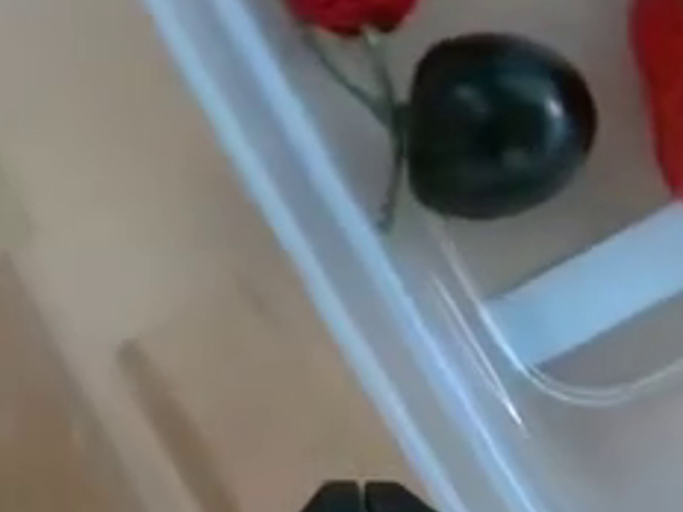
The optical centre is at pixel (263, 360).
(1) so where's the dark berry relative to the camera? x, y, z please, in inches, axes x right, y down, z forward.
Solution: (1.2, -1.3, 5.2)
